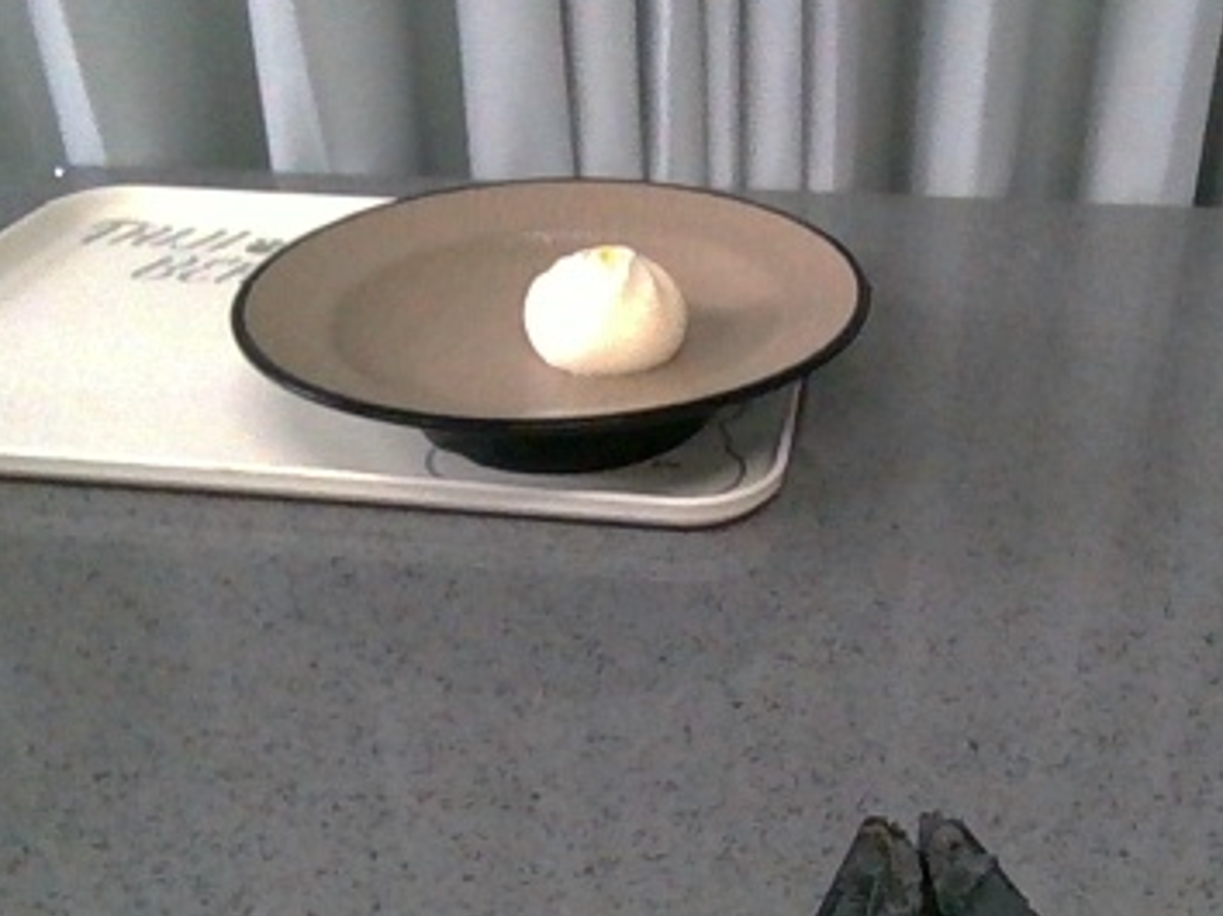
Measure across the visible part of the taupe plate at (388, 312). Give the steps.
Actual size ~ 21.4 cm
Edge pixels: (233, 324), (861, 324)
Size in the image = 861 - 233 = 628 px
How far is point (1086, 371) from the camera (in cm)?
55.8
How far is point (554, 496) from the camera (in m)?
0.441
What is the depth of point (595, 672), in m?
0.383
